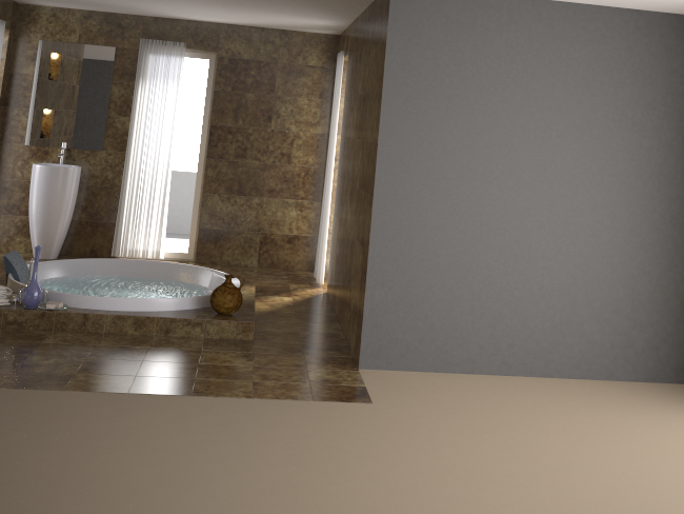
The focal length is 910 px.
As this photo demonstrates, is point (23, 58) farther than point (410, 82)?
Yes

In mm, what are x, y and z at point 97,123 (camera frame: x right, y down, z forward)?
(-2525, -1355, 9523)

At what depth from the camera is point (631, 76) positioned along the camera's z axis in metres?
6.11

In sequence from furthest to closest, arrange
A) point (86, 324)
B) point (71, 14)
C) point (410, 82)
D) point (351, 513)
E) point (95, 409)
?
point (71, 14) → point (86, 324) → point (410, 82) → point (95, 409) → point (351, 513)

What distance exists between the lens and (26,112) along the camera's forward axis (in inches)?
372

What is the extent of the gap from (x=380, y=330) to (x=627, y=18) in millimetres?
2685

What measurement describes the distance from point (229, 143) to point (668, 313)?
500cm

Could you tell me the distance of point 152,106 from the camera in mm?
9521

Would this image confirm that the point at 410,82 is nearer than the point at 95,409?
No

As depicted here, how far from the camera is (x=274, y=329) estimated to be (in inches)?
281

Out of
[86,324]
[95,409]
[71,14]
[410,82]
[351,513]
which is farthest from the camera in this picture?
[71,14]

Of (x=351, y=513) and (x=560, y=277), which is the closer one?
(x=351, y=513)

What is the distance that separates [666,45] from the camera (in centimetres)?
610

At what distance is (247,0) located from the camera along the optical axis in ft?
24.4

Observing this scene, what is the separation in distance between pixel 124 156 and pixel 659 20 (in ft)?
18.8

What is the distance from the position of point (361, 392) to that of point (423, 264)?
938 millimetres

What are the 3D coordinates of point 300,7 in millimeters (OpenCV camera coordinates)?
(-373, -2088, 7620)

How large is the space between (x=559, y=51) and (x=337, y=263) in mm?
2870

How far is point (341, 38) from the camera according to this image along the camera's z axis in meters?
9.37

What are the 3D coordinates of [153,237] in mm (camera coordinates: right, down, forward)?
(-1924, -219, 9715)

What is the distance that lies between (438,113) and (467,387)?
170 cm

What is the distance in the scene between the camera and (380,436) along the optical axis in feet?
16.2

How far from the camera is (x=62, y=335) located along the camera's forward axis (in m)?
6.48
